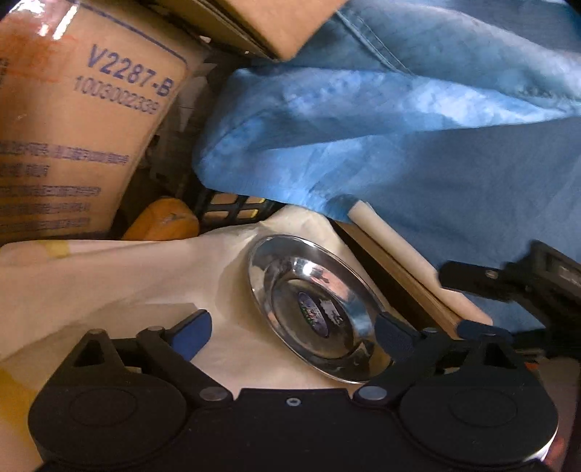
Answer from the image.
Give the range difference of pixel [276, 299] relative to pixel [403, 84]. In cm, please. 9cm.
